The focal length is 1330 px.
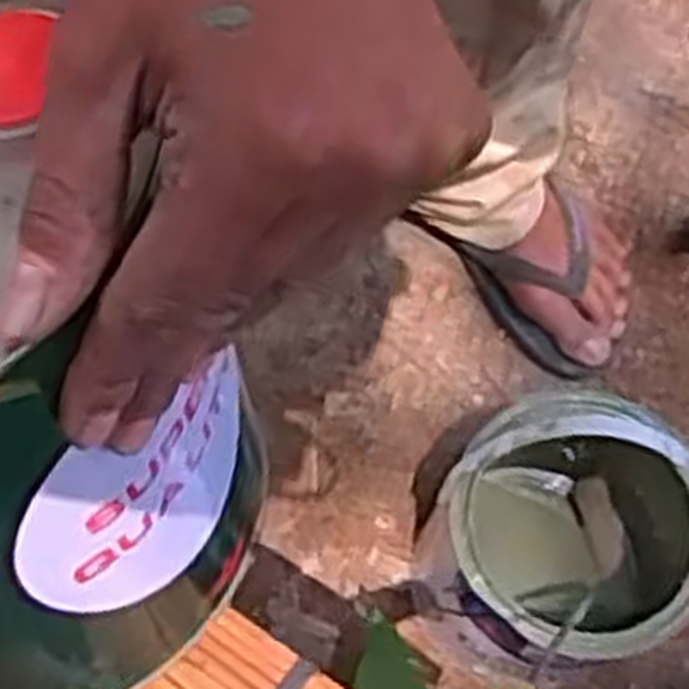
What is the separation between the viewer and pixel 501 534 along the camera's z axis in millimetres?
1007

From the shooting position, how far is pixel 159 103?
0.938ft

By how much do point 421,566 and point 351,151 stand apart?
0.765 metres

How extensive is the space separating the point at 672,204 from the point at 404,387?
0.275 meters

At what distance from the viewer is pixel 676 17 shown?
1184mm

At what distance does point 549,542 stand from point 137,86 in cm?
76.6

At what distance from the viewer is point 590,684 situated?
991 mm

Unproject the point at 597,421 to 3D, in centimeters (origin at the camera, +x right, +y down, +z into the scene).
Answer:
(14.8, 4.6, 79.7)

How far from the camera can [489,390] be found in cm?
106.1

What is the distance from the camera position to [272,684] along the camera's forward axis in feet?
1.738

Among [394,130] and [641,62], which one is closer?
[394,130]

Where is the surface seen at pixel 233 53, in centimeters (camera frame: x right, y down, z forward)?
(-2.2, -5.7, 26.5)

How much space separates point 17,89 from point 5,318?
3.07 inches

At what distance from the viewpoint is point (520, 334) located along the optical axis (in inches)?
42.08

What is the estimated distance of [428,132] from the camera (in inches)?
11.25

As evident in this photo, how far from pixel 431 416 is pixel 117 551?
69.0 centimetres

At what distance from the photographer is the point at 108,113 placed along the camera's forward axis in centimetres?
28.4

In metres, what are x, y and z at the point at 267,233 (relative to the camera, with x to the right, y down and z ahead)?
(-0.017, -0.024, 0.286)

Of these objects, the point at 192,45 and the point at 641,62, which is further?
the point at 641,62

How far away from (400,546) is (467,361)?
0.159 metres
